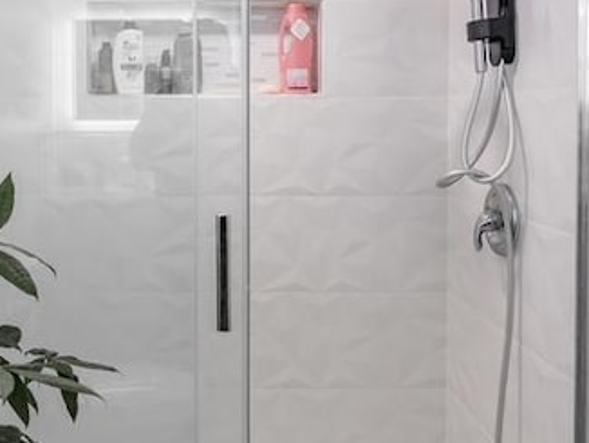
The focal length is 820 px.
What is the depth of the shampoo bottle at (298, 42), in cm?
255.7
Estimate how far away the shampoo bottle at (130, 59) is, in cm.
166.4
